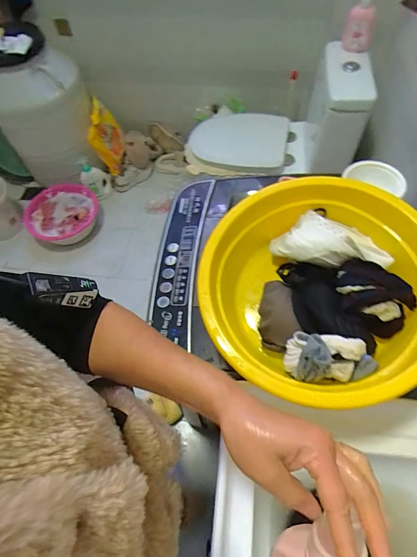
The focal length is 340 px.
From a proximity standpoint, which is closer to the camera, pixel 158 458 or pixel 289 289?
pixel 158 458

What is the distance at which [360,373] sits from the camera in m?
0.47

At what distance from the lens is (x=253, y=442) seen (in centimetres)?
27.8

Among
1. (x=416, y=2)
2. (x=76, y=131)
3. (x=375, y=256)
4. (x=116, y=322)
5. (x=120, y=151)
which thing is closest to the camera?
(x=116, y=322)

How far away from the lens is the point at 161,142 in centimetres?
191.7

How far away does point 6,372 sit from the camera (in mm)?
223

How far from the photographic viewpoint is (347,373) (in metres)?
0.46

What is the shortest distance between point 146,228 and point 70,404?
62.56 inches

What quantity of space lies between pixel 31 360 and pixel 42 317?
0.319 feet

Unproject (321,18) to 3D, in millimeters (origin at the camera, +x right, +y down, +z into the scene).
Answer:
(440, -1006, 1323)

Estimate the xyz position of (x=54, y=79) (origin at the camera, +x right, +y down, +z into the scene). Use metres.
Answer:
(-0.623, -0.802, 1.375)

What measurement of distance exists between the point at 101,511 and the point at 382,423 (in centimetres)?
46.2

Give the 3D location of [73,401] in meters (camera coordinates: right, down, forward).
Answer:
(-0.106, 0.096, 0.267)

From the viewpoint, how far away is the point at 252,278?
0.64 metres

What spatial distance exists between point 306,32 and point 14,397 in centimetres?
171.9

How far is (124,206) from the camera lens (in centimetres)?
188.4

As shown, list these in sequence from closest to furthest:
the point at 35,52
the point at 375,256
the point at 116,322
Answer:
the point at 116,322
the point at 375,256
the point at 35,52

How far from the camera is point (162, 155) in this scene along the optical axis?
6.308 ft

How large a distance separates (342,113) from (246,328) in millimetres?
863

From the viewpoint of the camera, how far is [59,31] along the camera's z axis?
59.98 inches

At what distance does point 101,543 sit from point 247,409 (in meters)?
0.14

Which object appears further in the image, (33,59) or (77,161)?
(77,161)
